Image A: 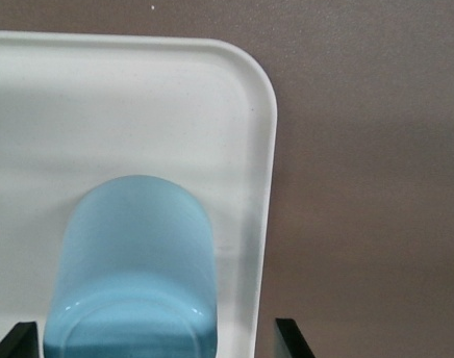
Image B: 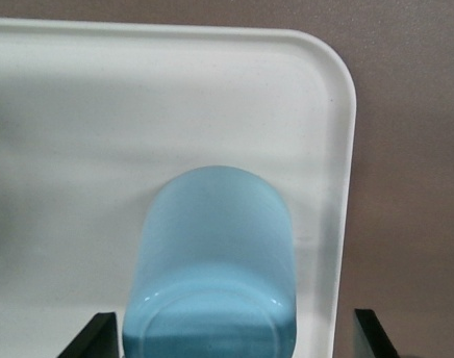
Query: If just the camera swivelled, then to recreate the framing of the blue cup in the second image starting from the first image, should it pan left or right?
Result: left
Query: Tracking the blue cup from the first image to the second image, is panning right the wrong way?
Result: no
